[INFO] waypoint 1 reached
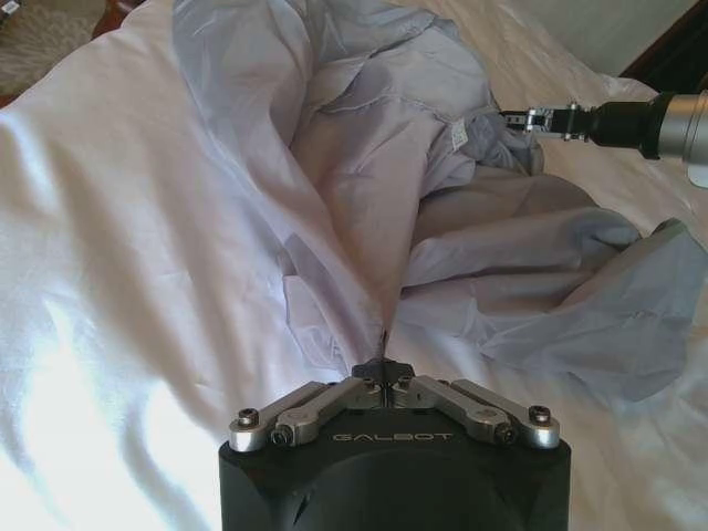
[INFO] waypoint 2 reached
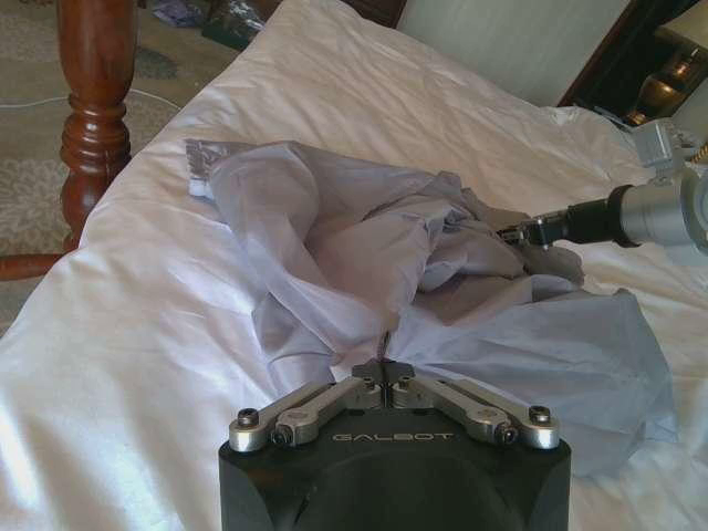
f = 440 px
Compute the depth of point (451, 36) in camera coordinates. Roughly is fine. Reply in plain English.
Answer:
In camera coordinates, point (451, 36) has a depth of 335 cm.
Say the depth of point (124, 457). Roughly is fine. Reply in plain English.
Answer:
Point (124, 457) sits 25 cm from the camera.
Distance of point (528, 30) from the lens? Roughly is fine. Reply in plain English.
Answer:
In camera coordinates, point (528, 30) has a depth of 332 cm.
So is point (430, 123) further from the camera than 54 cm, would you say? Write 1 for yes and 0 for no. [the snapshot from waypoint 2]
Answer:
1
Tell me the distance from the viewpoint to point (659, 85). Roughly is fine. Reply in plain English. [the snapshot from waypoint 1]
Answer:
The depth of point (659, 85) is 301 cm.
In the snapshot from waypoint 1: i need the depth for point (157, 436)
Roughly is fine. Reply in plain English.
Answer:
The scene depth at point (157, 436) is 20 cm.
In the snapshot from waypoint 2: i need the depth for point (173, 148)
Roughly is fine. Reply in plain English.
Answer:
Point (173, 148) has a depth from the camera of 51 cm.
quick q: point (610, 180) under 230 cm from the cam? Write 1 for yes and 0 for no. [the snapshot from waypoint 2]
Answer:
1
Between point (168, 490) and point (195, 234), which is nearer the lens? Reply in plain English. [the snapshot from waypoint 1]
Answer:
Looking at point (195, 234) and point (168, 490), what sits nearer the lens is point (168, 490).
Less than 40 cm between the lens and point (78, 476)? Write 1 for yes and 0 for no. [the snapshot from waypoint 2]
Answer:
1
